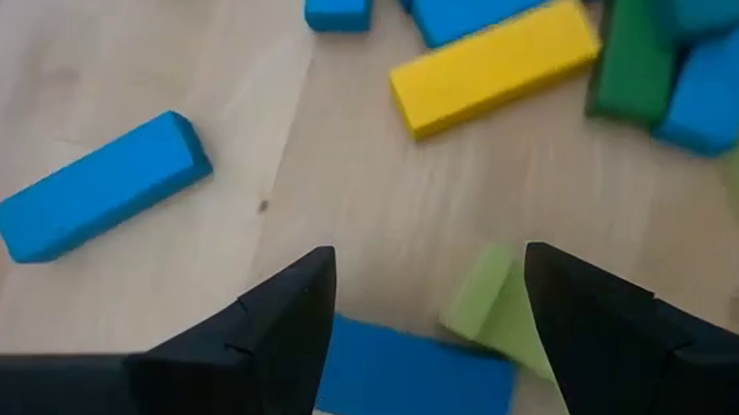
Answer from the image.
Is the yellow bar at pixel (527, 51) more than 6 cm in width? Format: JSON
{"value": false}

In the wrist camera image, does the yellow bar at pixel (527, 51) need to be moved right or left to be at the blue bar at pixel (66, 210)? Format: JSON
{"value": "left"}

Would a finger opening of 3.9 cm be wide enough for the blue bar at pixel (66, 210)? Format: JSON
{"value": true}

